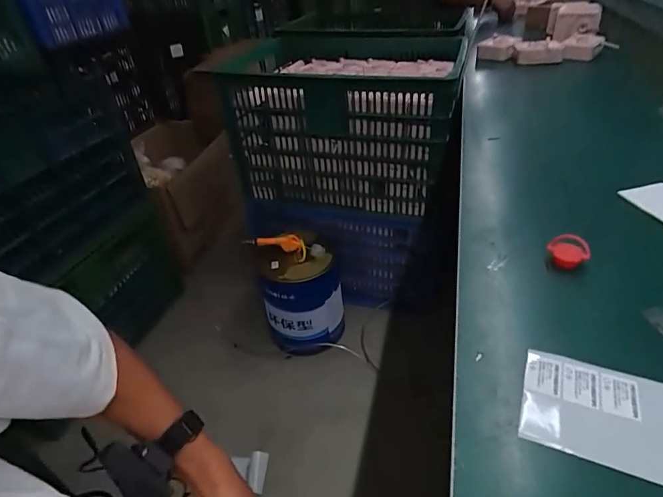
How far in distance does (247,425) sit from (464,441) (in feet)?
3.064

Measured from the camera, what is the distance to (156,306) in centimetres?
130.3

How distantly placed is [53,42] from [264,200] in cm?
85.4

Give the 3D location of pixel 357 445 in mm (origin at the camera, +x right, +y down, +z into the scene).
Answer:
(64, 478, 993)

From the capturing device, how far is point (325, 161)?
113.5 cm

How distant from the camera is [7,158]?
97.4 cm

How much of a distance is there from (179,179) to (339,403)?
0.971 metres

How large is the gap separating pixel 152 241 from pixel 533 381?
1.224 meters

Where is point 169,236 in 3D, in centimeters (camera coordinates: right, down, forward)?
(-52.1, -3.8, 134.8)

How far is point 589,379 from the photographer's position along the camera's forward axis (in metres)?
0.355

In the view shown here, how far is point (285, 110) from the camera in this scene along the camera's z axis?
105.4 centimetres

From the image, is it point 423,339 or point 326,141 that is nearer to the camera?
point 326,141

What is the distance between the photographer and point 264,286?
1128mm

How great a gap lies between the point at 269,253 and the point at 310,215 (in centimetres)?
17.9

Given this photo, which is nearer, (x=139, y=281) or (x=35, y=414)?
(x=35, y=414)

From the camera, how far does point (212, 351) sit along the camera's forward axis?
1.287 meters

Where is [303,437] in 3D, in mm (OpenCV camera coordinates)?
(-72, 493, 1075)

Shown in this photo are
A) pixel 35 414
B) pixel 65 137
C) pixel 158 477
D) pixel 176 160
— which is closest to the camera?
pixel 35 414

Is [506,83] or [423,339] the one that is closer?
[506,83]

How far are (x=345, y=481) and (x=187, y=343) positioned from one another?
2.107ft

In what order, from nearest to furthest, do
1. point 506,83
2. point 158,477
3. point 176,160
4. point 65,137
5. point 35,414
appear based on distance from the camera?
point 35,414 → point 158,477 → point 65,137 → point 506,83 → point 176,160

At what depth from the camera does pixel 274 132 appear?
109.8 centimetres

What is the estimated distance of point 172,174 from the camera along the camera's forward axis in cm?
162.5
